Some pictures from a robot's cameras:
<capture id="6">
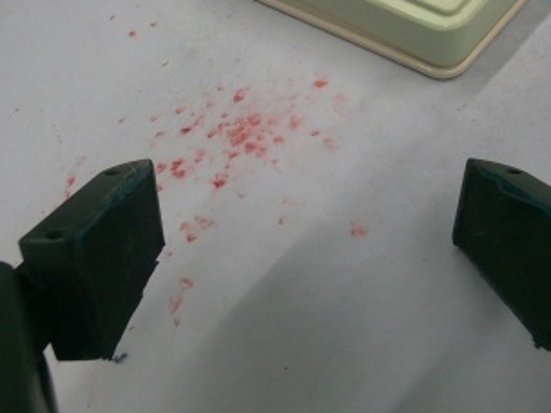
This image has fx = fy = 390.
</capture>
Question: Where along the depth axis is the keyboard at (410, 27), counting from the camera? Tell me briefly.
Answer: About 11.5 cm.

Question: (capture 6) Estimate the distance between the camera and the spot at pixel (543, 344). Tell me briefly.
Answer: Approximately 7.0 cm.

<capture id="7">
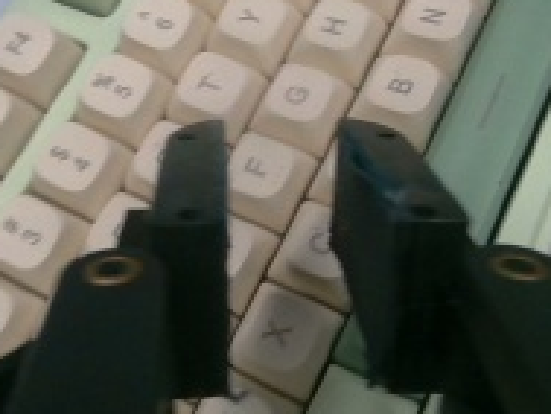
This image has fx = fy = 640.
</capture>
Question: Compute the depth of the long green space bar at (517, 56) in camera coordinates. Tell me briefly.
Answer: I'd estimate 13.3 cm.

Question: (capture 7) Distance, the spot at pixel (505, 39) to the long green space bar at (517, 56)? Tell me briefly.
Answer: Straight line: 0.5 cm.

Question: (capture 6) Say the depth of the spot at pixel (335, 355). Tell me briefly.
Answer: Close to 10.2 cm.

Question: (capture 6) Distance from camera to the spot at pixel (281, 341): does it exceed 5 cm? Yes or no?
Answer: Yes

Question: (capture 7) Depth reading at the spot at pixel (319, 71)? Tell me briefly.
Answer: Maybe 13.6 cm.

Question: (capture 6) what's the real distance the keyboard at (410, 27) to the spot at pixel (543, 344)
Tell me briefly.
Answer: About 9.1 cm apart.

